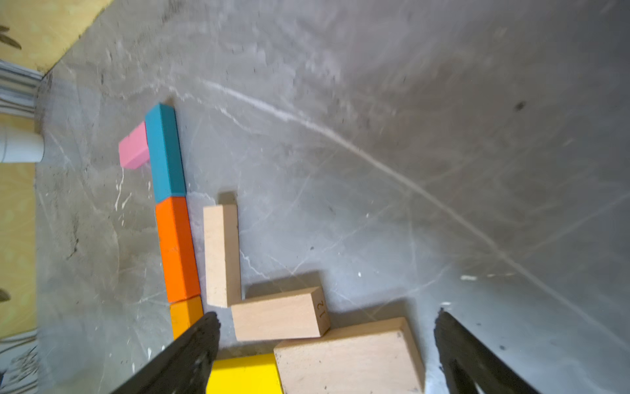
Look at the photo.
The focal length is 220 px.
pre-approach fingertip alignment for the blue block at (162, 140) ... Left by 16.1 cm and up by 3.8 cm
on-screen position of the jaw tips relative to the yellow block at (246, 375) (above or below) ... Above
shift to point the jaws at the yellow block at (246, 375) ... Left by 5.7 cm and down by 9.4 cm
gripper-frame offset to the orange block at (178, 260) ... Left by 13.4 cm, down by 5.1 cm and forward by 9.5 cm
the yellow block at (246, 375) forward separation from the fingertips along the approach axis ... 2.9 cm
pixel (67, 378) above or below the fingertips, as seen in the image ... Below
